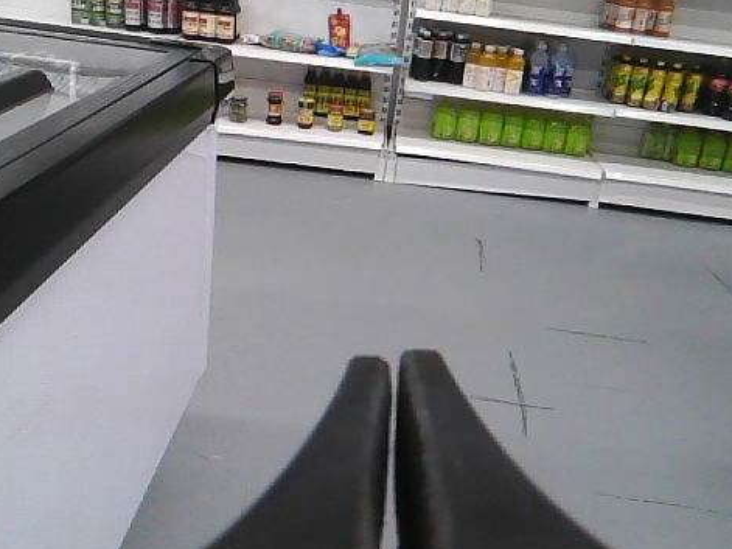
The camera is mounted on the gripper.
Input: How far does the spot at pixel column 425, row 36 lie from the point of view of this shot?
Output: around 3.21 m
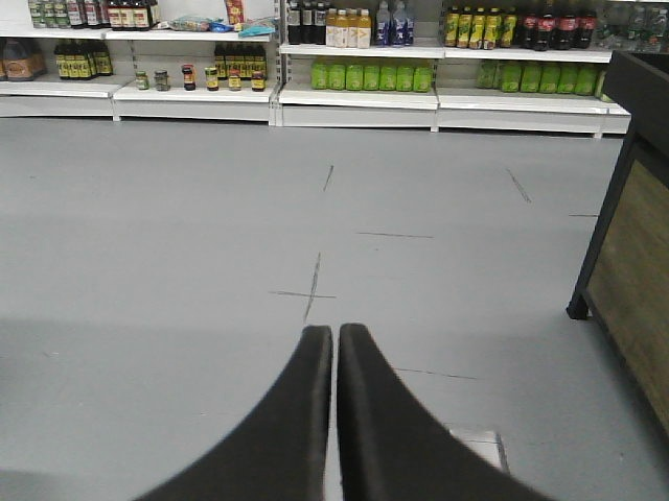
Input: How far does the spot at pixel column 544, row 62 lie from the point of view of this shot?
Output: around 2.94 m
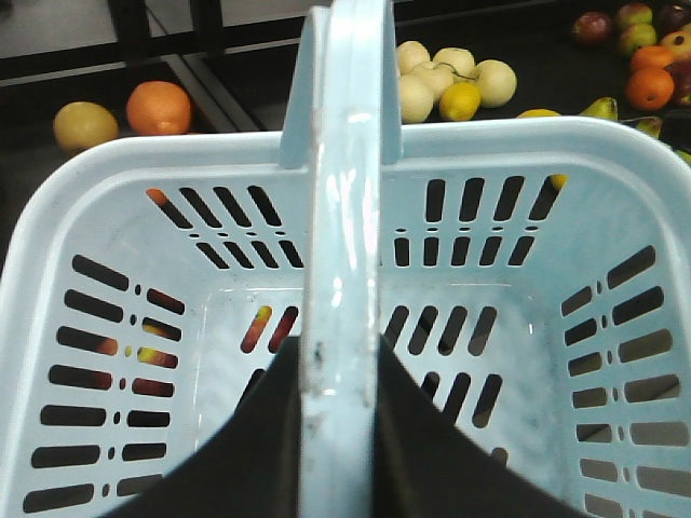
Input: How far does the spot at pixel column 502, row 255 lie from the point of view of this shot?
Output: around 0.30 m
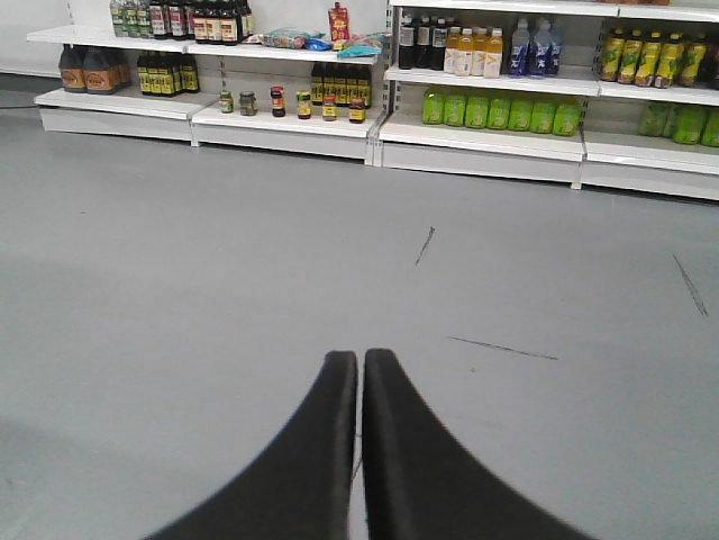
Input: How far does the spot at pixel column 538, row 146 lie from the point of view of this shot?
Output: around 2.43 m
